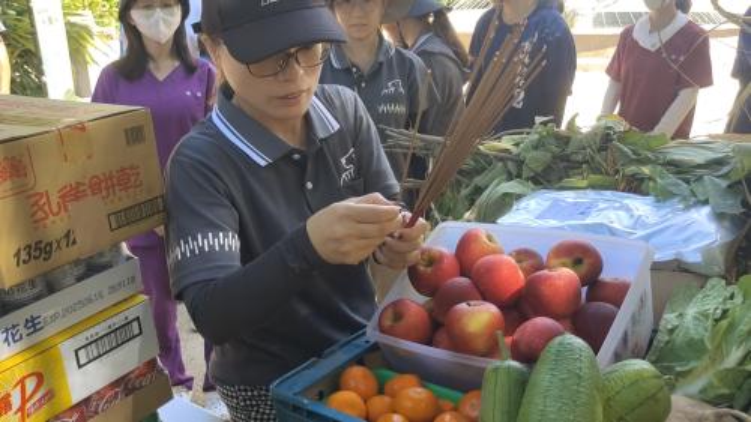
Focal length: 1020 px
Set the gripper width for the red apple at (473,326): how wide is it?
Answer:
8 cm.
